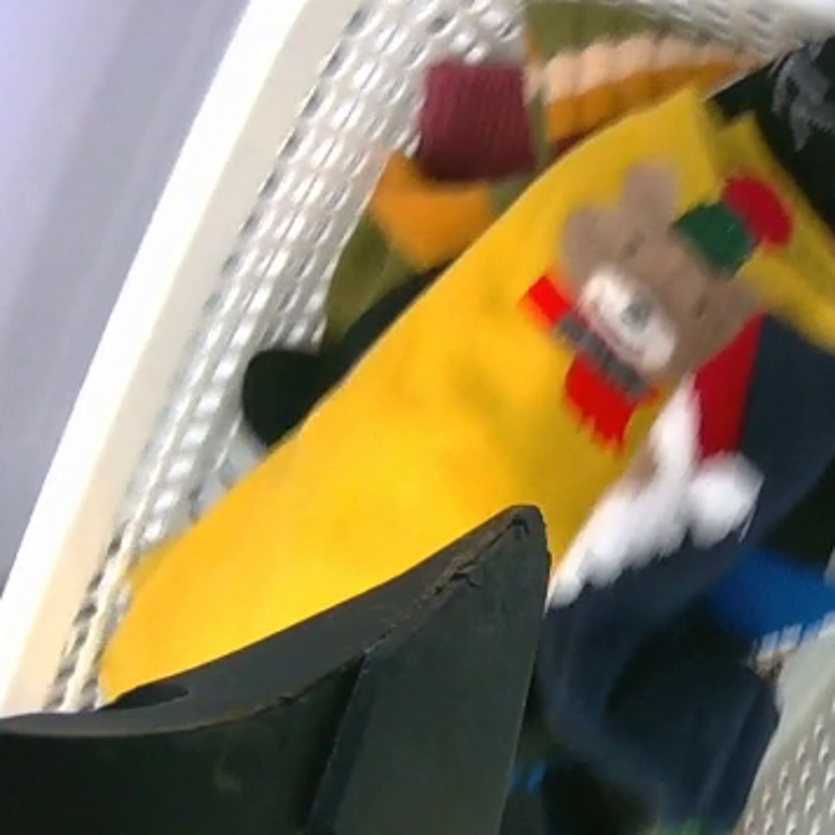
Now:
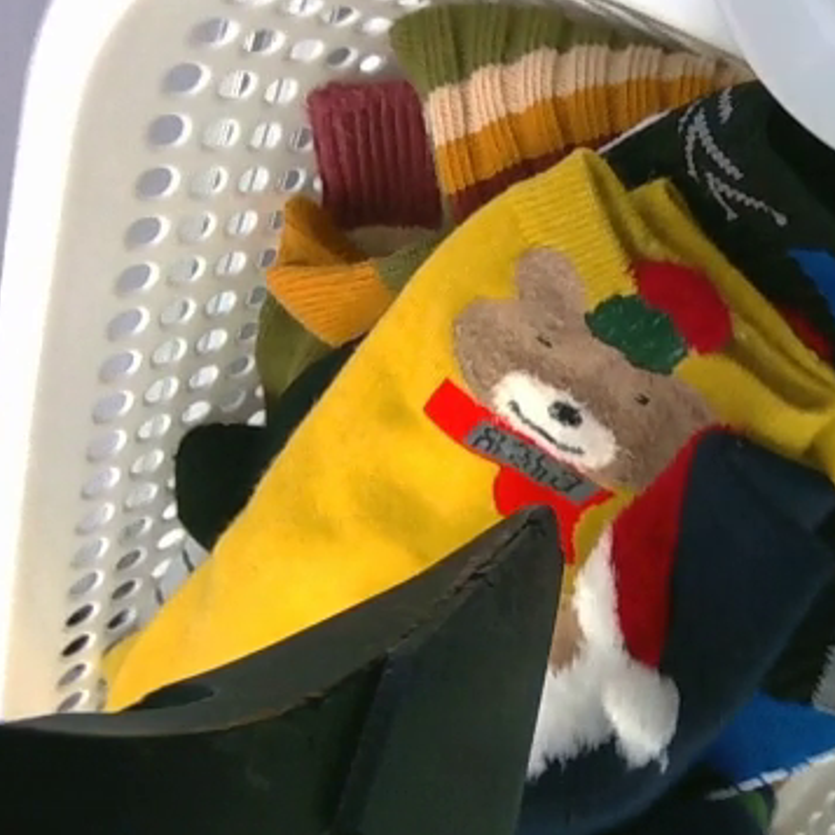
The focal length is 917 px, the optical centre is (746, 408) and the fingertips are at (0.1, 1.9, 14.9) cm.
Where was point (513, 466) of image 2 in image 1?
[586, 358]
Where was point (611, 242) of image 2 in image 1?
[705, 159]
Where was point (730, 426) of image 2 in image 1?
[780, 318]
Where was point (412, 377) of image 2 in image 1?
[513, 273]
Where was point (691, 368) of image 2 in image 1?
[752, 270]
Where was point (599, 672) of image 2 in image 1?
[672, 495]
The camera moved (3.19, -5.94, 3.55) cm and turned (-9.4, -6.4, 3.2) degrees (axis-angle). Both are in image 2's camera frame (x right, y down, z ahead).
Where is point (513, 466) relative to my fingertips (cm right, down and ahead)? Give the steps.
Same point in image 1: (586, 358)
Lens distortion: small
With the camera's turn undone = (586, 358) rotated by (9.4, 6.4, -3.2) degrees = (681, 212)
Parallax in y = 212 - 466 = -254 px
Pixels from centre = 212 - 408 = -196 px
Depth = (focal length × move down - pixels from centre × move ahead) / parallax = (917 × (-5.94) - (-196) × 3.55) / (-254) = (-5446.98 - (-695.8)) / (-254) = -4751.18 / (-254) = 18.7 cm
Right of the camera = (x - centre x) × depth / focal length = (513 - 746) × 18.7 / 917 = -4.8 cm
Down from the camera = (y - centre y) × depth / focal length = (466 - 408) × 18.7 / 917 = 1.2 cm
Offset = (right, down, depth) - fingertips = (-4.8, 1.2, 18.7) - (0.1, 1.9, 14.9) = (-4.9, -0.7, 3.8) cm
Is that point where the fingertips would close? no
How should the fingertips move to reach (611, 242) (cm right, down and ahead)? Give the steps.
Same point in image 1: (705, 159)
Lens distortion: small
With the camera's turn undone = (705, 159) rotated by (9.4, 6.4, -3.2) degrees = (789, -12)
Parallax in y = -12 - 242 = -254 px
Pixels from centre = -12 - 408 = -420 px
Depth = (focal length × move down - pixels from centre × move ahead) / parallax = (917 × (-5.94) - (-420) × 3.55) / (-254) = (-5446.98 - (-1491)) / (-254) = -3955.98 / (-254) = 15.6 cm
Right of the camera = (x - centre x) × depth / focal length = (611 - 746) × 15.6 / 917 = -2.3 cm
Down from the camera = (y - centre y) × depth / focal length = (242 - 408) × 15.6 / 917 = -2.8 cm
Offset = (right, down, depth) - fingertips = (-2.3, -2.8, 15.6) - (0.1, 1.9, 14.9) = (-2.4, -4.7, 0.7) cm
Is that point where the fingertips would close? no
